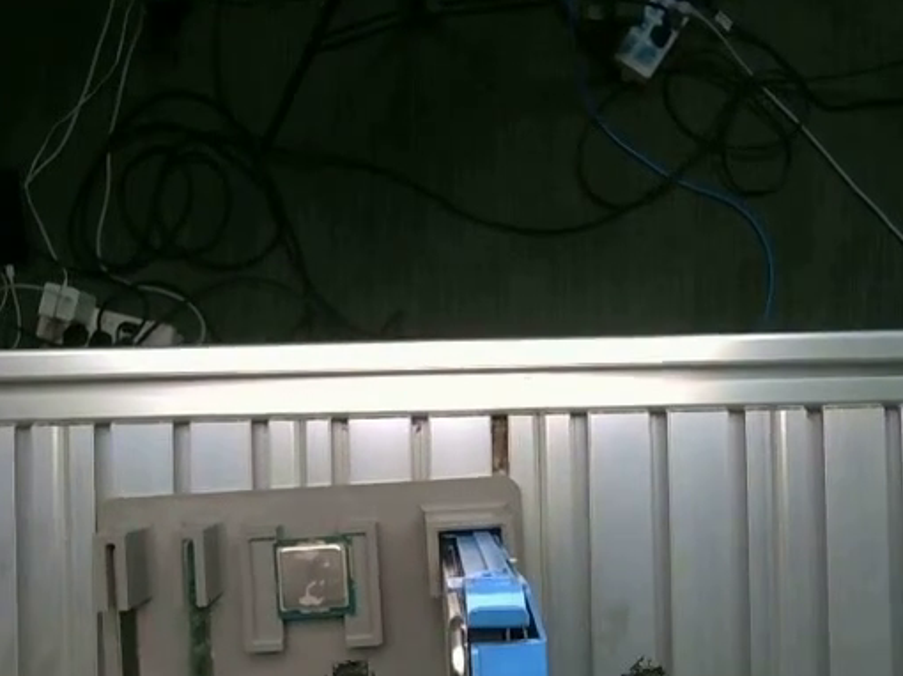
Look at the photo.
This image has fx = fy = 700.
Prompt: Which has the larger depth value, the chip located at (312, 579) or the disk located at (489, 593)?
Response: The chip sits farther back.

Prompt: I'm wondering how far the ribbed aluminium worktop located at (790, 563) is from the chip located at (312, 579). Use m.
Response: I get 0.235 metres.

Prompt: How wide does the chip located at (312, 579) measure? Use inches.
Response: Just about 1.3 inches.

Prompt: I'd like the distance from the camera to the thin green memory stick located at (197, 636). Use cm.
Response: Around 31.9 centimetres.

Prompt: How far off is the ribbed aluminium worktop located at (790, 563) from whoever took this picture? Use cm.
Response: It's roughly 34.7 centimetres from the lens.

